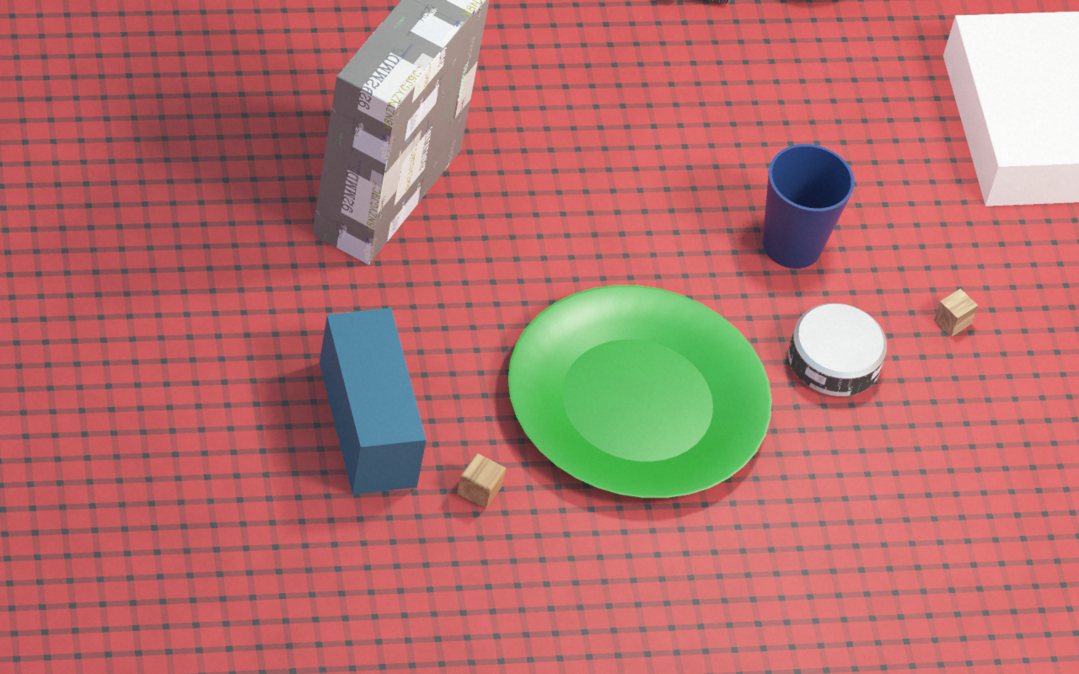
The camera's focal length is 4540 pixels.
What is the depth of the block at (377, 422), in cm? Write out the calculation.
True span ≈ 16.1 cm
Endpoints: (350, 312), (394, 489)
Span in pixels = √((394 - 350)² + (489 - 312)²) = 182 px
Distance = focal length × true span / span in pixels = 4540 × 16.1 / 182 = 401.6 cm
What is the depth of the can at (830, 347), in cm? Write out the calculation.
True span ≈ 8.3 cm
Endpoints: (792, 337), (882, 362)
Span in pixels = √((882 - 792)² + (362 - 337)²) = 93 px
Distance = focal length × true span / span in pixels = 4540 × 8.3 / 93 = 405.2 cm
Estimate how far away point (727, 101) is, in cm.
426.5
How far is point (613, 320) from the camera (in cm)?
407.2
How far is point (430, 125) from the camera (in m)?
4.045
